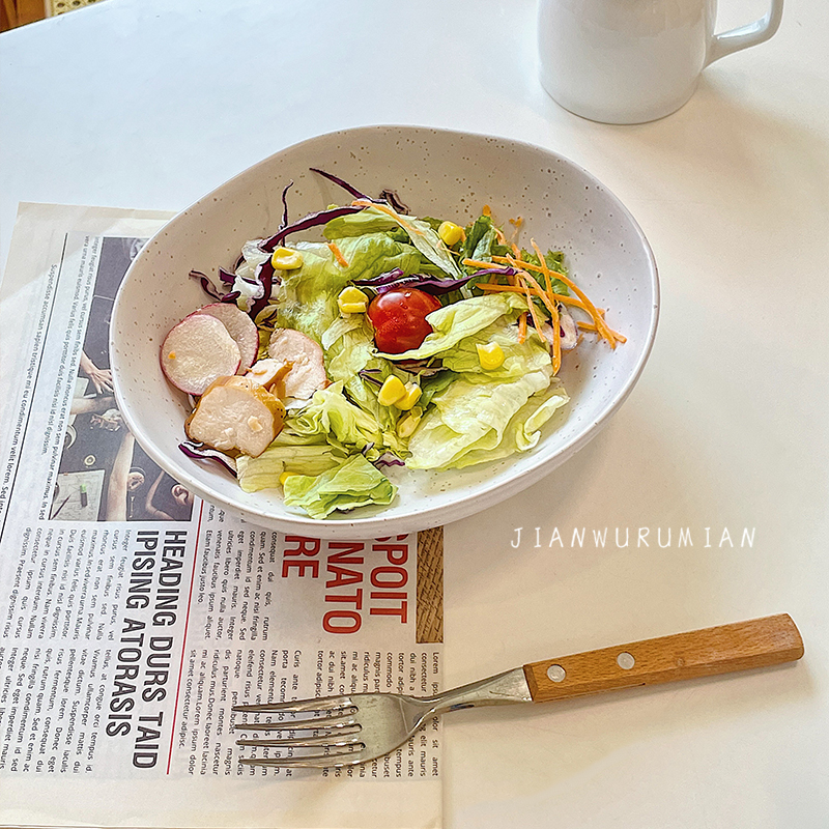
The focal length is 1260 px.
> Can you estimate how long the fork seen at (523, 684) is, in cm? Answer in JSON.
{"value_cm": 19.3}
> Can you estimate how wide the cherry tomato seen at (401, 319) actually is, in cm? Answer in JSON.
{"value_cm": 2.7}
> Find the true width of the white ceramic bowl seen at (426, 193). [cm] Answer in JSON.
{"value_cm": 20.9}
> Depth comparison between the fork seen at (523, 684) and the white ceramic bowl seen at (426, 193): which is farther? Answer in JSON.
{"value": "white ceramic bowl"}
